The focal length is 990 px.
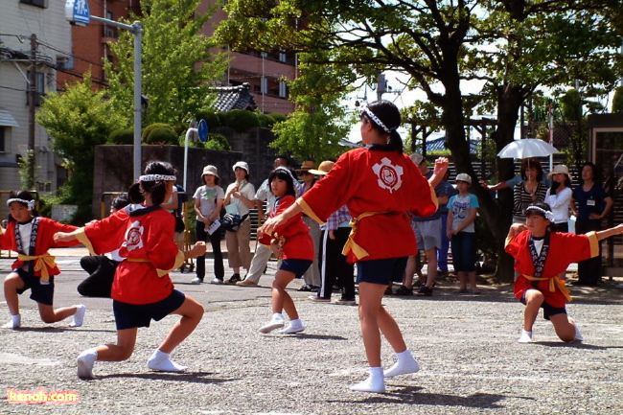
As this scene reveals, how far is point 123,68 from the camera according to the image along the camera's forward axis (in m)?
36.1

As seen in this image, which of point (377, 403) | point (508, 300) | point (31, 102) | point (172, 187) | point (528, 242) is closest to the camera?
point (377, 403)

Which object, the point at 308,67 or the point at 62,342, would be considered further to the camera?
the point at 308,67

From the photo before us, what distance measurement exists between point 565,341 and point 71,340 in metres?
3.81

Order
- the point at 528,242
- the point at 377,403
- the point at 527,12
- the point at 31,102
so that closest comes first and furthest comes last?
the point at 377,403 → the point at 528,242 → the point at 527,12 → the point at 31,102

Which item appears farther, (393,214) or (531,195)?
(531,195)

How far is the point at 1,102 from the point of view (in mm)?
42375

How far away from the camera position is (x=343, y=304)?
36.1ft

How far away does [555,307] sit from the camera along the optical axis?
7.79 m

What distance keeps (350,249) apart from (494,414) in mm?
1470

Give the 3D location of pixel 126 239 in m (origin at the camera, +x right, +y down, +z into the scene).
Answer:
(-1.14, 0.20, 6.14)

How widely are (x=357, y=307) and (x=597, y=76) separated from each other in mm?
5332

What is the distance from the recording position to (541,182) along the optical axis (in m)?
12.7

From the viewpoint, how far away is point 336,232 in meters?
11.1

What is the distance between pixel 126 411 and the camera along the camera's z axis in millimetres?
4836

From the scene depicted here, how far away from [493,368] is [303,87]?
9909 millimetres

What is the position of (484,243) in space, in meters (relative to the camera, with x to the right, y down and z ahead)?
(2.70, 0.57, 15.43)

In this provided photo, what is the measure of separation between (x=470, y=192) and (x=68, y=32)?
3478 centimetres

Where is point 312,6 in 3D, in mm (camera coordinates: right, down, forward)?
(20, -2764, 13586)

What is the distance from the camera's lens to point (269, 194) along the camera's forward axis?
511 inches

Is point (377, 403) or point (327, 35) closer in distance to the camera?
point (377, 403)

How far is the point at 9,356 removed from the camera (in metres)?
6.73

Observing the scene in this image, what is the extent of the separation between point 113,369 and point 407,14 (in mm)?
8790
